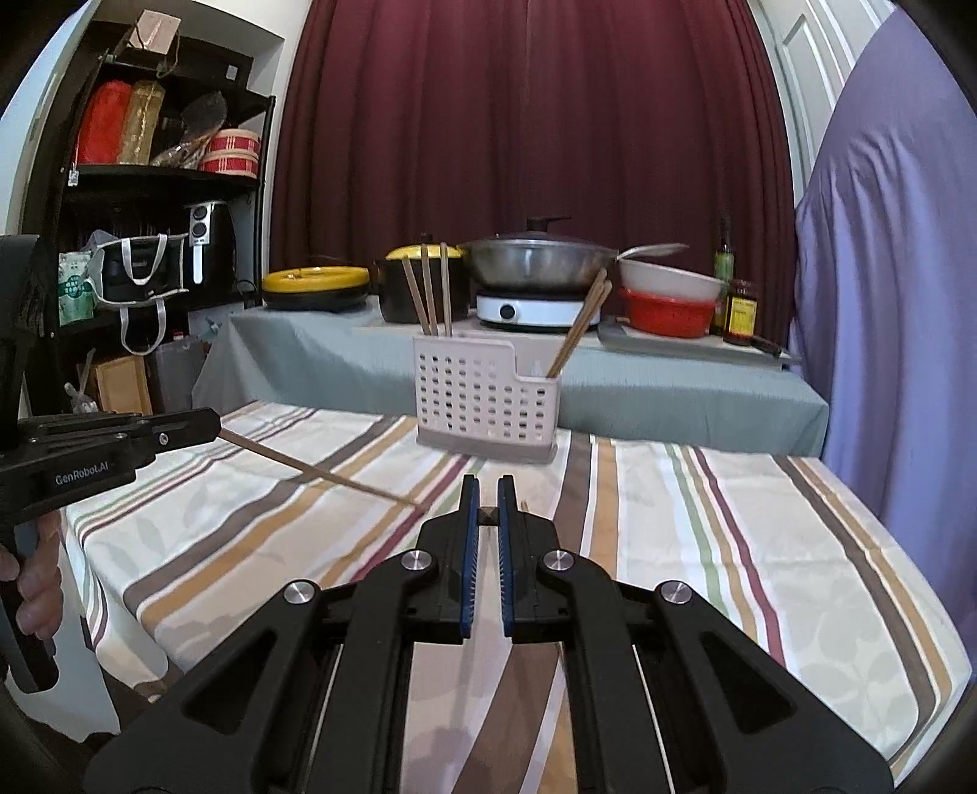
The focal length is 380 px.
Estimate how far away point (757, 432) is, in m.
0.507
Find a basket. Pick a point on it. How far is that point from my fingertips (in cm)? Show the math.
Where the fingertips would meet: pixel (492, 497), depth ≈ 12.9 cm
Basket: pixel (480, 409), depth ≈ 46.2 cm
Forward = object depth - fingertip depth = 46.2 - 12.9 = 33.3 cm
Right of the fingertips ≈ -1.2 cm
Down from the fingertips ≈ -1.7 cm
Straight-line distance = √(forward² + right² + down²) = √(33.3² + (-1.2)² + (-1.7)²) = 33.4 cm
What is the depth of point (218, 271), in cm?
91.5
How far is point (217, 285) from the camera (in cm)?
92.6
